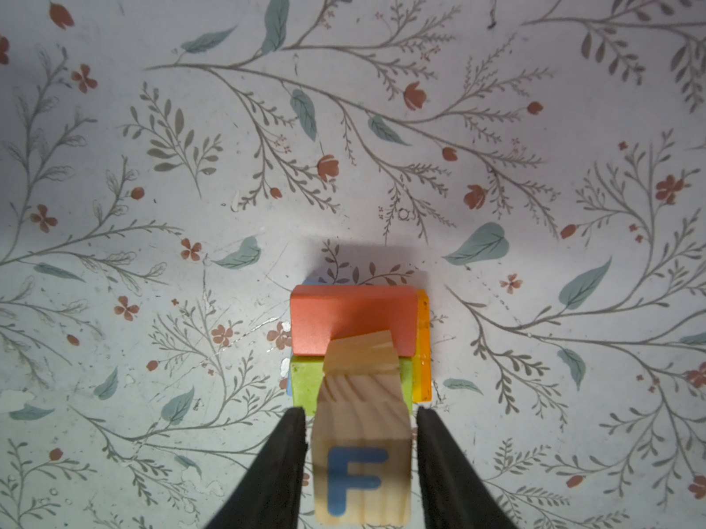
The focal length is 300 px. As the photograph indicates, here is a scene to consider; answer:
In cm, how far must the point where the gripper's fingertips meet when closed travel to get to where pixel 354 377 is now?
1.8

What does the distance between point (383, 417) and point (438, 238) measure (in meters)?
0.095

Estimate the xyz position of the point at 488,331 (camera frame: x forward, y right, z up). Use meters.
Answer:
(0.168, 0.078, -0.036)

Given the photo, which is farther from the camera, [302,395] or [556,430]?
[556,430]

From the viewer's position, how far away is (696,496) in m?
0.185

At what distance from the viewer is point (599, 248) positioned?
153 mm

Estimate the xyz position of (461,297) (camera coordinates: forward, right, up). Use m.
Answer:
(0.164, 0.061, -0.017)

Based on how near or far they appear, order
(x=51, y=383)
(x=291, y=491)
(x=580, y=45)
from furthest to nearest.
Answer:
1. (x=51, y=383)
2. (x=580, y=45)
3. (x=291, y=491)

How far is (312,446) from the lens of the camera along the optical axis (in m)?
0.086

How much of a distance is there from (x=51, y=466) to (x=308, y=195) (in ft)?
0.819

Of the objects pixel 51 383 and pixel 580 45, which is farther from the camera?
pixel 51 383

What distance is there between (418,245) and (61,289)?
0.209 meters

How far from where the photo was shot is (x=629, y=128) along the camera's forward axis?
139mm

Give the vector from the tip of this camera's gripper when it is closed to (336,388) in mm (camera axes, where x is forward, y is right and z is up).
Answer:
(10, -7, 7)

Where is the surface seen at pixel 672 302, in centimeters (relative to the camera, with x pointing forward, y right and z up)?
(15.7, 17.5, -1.9)

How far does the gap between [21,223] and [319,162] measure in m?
0.172

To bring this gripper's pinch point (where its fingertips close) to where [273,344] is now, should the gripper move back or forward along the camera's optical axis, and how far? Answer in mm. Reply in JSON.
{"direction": "forward", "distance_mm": 83}

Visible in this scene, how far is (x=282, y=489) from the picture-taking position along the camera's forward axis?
0.237ft

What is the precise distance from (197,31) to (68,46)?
66 millimetres

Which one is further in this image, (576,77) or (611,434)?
(611,434)

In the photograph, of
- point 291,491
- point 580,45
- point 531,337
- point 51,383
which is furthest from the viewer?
point 51,383

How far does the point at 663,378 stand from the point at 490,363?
0.100 meters

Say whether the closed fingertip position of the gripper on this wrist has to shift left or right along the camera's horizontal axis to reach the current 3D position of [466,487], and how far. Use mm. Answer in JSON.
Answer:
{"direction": "right", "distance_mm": 22}

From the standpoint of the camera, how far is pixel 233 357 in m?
0.182

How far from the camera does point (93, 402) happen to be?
19.6 cm

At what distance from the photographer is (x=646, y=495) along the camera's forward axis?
0.187m

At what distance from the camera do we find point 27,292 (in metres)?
0.181
